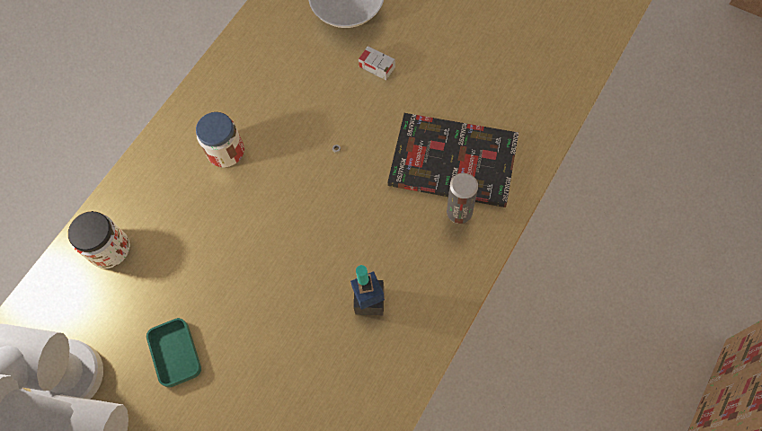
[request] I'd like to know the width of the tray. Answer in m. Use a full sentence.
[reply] The tray is approximately 0.08 metres in width.
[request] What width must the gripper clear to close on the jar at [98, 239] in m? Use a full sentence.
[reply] To grasp the jar at [98, 239], the gripper must open about 0.08 metres.
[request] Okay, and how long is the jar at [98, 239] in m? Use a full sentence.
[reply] At full length, the jar at [98, 239] measures close to 0.12 metres.
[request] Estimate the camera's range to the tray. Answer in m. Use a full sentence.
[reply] The distance from the camera to the tray is 1.38 metres.
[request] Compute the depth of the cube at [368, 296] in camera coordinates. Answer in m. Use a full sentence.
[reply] The cube at [368, 296] is at a depth of 1.31 metres.
